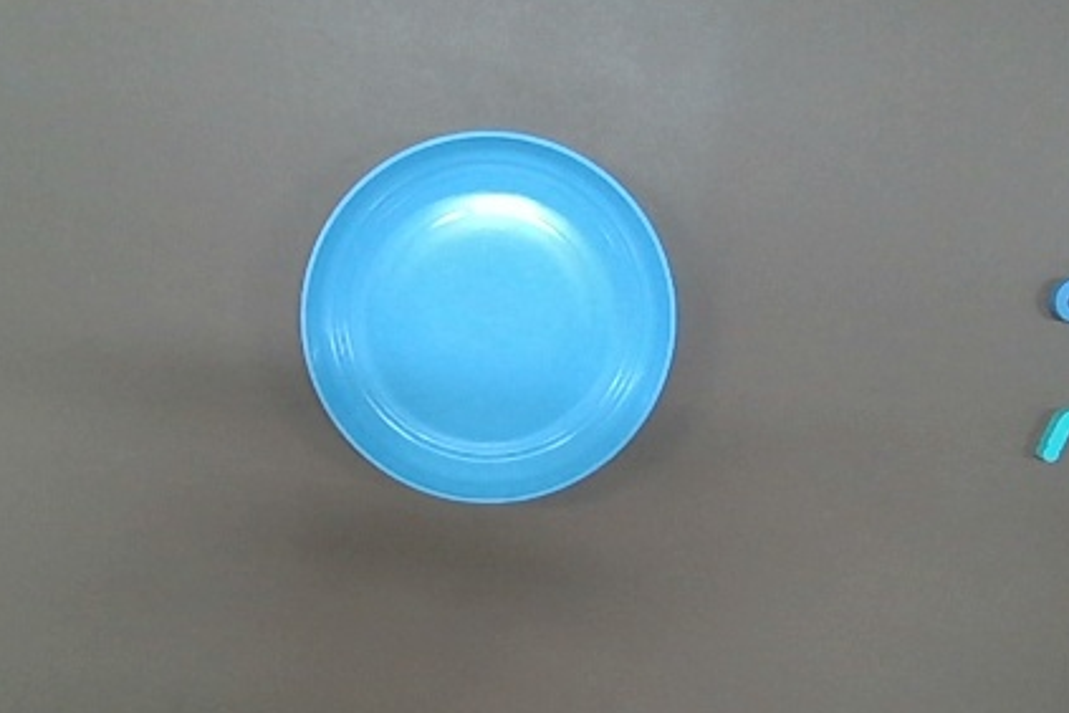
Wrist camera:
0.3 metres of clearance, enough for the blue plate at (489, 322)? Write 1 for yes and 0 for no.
1
